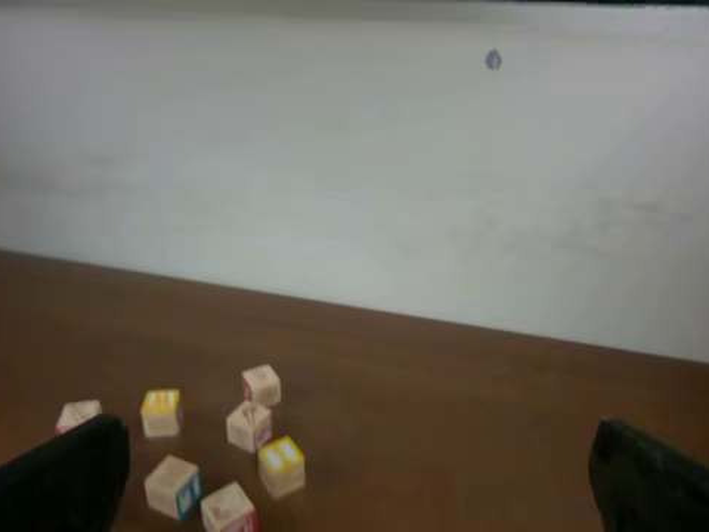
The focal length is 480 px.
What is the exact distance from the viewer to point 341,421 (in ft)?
1.62

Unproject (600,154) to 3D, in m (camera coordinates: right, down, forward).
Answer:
(0.279, -0.127, 0.539)

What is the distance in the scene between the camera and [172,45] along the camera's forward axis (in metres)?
0.62

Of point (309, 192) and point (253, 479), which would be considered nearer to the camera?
point (253, 479)

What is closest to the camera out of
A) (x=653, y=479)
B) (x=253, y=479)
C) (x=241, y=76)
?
(x=653, y=479)

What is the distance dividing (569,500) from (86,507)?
44.0cm

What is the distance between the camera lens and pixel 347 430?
480mm

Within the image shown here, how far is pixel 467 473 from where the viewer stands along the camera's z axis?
1.437ft

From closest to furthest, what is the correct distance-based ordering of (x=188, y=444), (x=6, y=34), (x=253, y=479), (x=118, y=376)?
(x=253, y=479) → (x=188, y=444) → (x=118, y=376) → (x=6, y=34)

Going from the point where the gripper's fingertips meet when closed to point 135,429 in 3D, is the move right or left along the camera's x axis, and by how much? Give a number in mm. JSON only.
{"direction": "left", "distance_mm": 215}

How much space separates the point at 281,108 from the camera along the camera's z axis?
2.013ft

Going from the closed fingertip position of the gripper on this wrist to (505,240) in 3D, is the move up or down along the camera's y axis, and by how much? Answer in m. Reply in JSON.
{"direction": "up", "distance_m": 0.067}

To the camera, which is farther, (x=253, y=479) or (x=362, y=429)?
(x=362, y=429)

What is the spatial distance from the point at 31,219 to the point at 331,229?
522 mm

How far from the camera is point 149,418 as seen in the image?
1.485 feet

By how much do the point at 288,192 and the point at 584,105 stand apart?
377 mm

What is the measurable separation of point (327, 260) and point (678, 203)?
1.440ft

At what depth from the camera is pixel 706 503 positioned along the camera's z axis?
0.210 feet

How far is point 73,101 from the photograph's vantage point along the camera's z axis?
68.6cm

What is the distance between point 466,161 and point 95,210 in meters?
0.57

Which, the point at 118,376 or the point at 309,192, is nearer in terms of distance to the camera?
the point at 118,376

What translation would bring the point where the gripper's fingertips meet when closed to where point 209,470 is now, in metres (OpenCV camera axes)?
(-0.131, 0.149, 0.333)

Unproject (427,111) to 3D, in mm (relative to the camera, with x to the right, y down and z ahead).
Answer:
(87, -184, 569)

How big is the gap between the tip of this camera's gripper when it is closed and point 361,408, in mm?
431

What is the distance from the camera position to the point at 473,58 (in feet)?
1.75

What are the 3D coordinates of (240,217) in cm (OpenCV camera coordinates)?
(-16.5, -6.9, 69.3)

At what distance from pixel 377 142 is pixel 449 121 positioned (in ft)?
0.30
